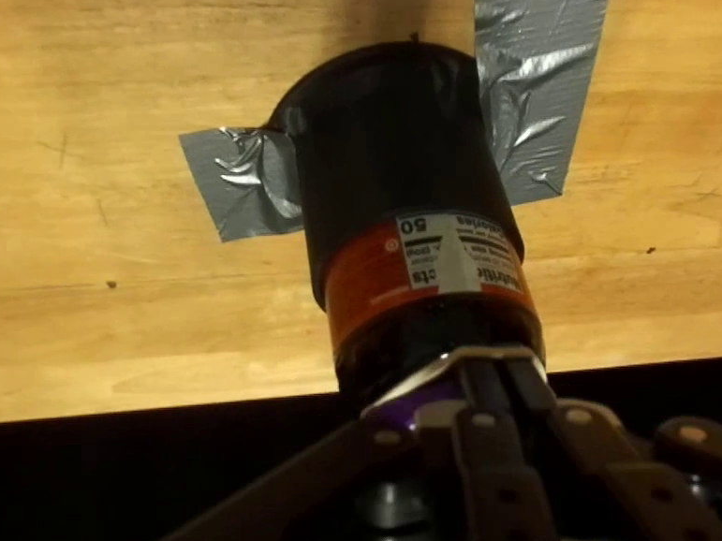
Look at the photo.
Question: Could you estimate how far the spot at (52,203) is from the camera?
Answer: Roughly 299 mm from the viewpoint.

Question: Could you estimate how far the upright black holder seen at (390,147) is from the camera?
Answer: Roughly 235 mm from the viewpoint.

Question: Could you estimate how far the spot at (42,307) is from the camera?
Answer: Roughly 358 mm from the viewpoint.

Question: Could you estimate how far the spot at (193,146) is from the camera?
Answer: Roughly 282 mm from the viewpoint.

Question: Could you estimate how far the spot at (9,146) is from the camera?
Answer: Roughly 270 mm from the viewpoint.

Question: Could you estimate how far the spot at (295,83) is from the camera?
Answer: Roughly 265 mm from the viewpoint.

